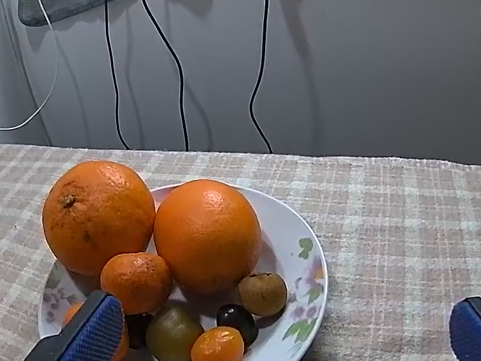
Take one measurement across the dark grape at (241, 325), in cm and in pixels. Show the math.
Real span ≈ 2.7 cm
Opposite edges: (219, 307), (256, 337)
Span in pixels = √((256 − 219)² + (337 − 307)²) = 48 px
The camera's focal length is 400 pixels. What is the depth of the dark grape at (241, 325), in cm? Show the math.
Depth = focal length × real span / span in pixels = 400 × 2.7 / 48 = 22.5 cm
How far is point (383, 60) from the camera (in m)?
0.472
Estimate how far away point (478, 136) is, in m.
0.508
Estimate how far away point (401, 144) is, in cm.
54.1
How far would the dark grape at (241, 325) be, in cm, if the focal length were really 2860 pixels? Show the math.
Depth = focal length × real span / span in pixels = 2860 × 2.7 / 48 = 160.9 cm
